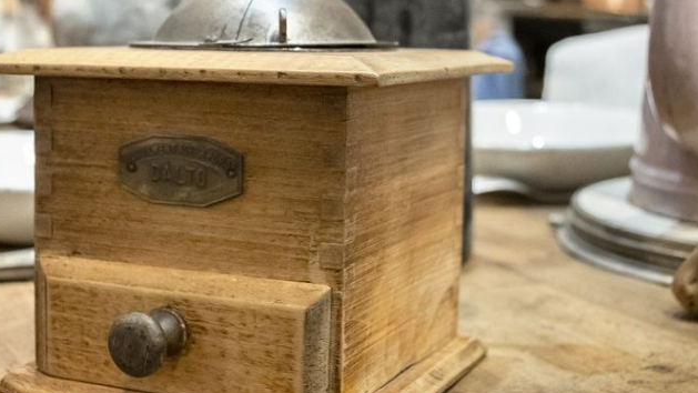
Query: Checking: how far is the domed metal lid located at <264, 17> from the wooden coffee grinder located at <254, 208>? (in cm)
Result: 8.4 cm
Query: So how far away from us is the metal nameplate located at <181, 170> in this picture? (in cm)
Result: 66.8 cm
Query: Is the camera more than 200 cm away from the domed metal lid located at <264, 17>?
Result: no
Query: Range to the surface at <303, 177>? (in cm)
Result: 65.1 cm
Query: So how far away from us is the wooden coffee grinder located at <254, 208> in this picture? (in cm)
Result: 65.9 cm
